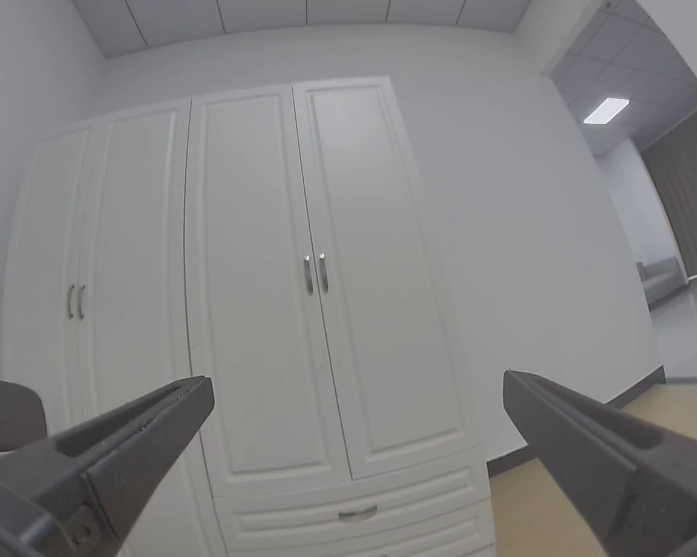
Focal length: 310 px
How much farther away does the spot at pixel (279, 72) sit than the spot at pixel (138, 283)? In m, please. Return JSON.
Answer: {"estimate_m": 0.82}
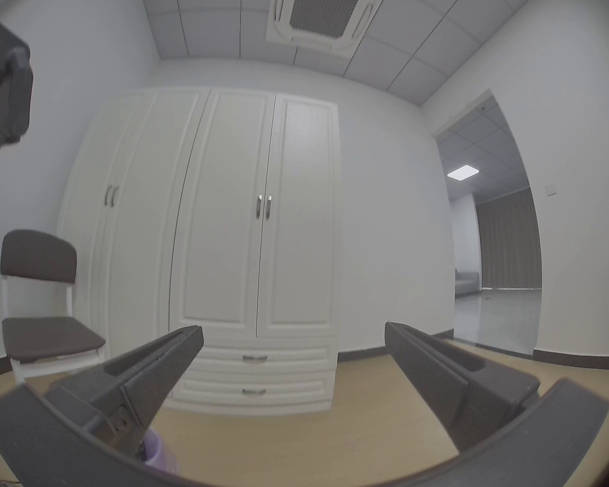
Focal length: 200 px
How much farther away does the spot at pixel (446, 286) sit than the spot at pixel (176, 177)? In m, please. Return JSON.
Answer: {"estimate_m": 1.06}
